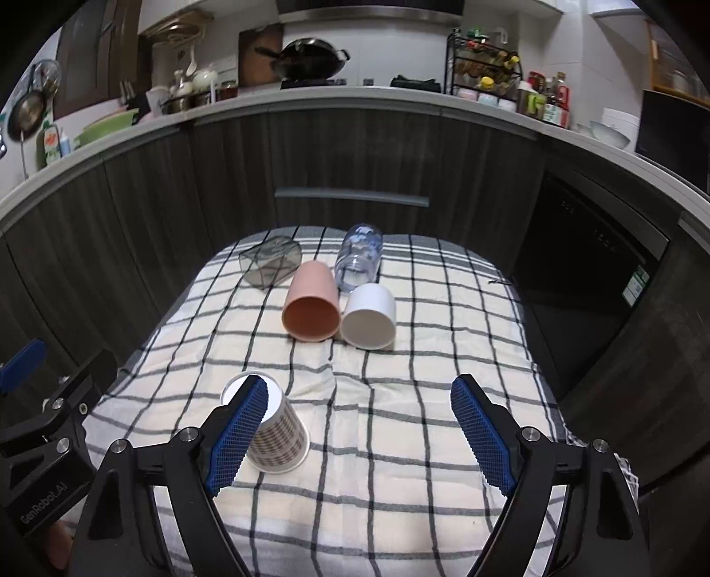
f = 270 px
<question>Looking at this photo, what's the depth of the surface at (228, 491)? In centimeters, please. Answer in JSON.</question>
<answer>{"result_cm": 20.0}</answer>
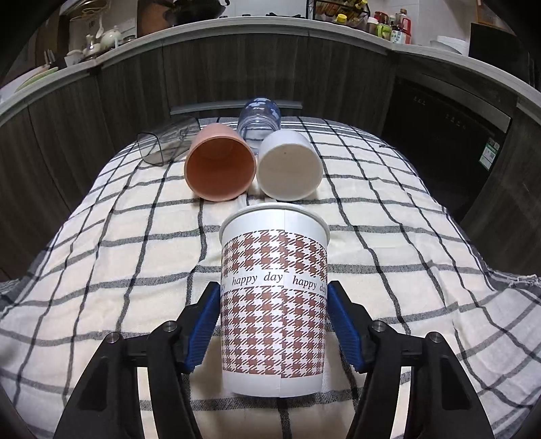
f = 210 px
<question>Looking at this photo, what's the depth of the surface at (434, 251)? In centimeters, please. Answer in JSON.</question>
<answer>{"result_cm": 18.5}</answer>
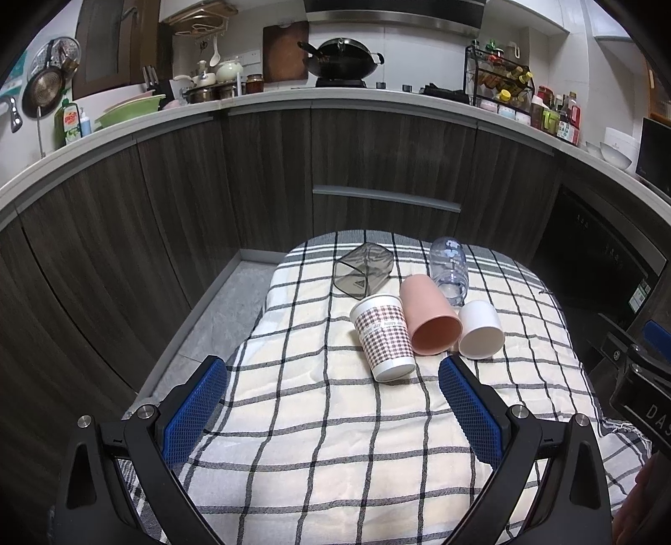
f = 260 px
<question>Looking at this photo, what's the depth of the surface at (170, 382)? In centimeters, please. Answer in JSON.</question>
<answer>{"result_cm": 73.7}</answer>
